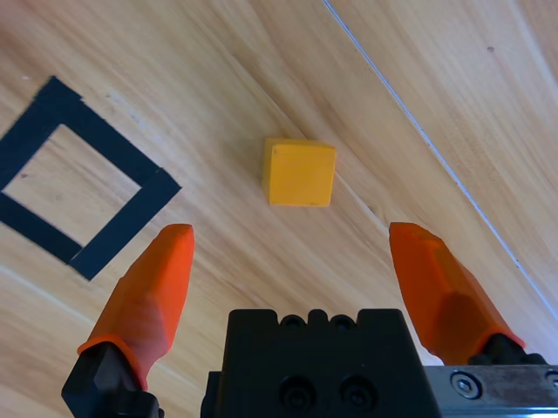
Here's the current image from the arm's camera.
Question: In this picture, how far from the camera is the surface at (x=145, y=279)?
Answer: roughly 10.5 cm

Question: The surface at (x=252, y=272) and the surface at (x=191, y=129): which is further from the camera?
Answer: the surface at (x=252, y=272)

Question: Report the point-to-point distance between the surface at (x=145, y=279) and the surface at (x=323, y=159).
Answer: roughly 13.7 cm

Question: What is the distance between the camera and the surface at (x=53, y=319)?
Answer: roughly 26.0 cm

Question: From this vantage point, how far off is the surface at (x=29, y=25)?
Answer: roughly 19.7 cm

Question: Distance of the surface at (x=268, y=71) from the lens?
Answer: roughly 22.6 cm

